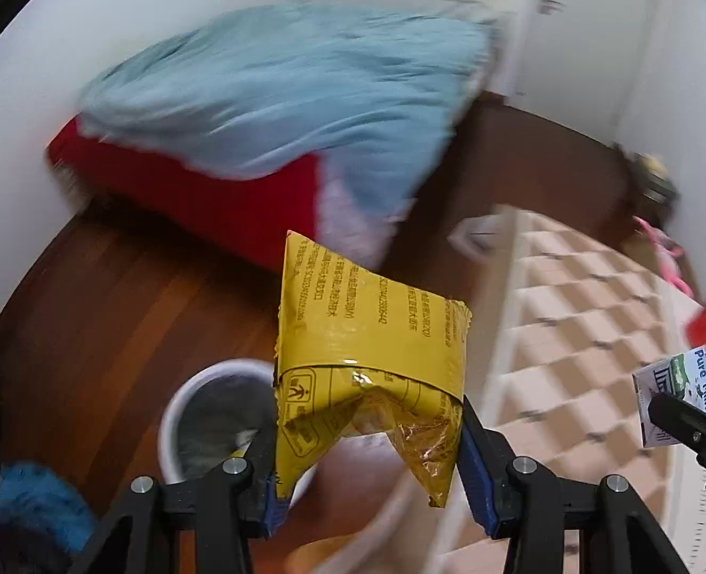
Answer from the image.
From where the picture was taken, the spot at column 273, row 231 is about 740 millimeters away.
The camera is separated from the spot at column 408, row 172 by 497 millimeters.
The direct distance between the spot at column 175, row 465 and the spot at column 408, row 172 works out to 583 millimeters.
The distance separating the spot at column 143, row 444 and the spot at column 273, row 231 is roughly 637 millimeters.
